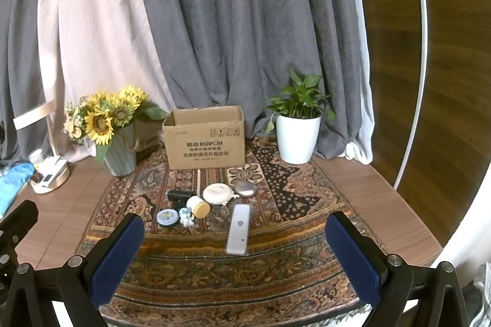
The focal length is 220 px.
Q1. how wide would u say the open cardboard box is
(in cm) Format: JSON
A1. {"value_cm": 22.7}

Q2. In three-dimensional space, how far apart are the patterned rug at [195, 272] and the open cardboard box at [204, 141], in cm? Format: JSON
A2. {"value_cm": 36.0}

Q3. Work out whether the open cardboard box or the white remote is the more distant one. Format: JSON
A3. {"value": "open cardboard box"}

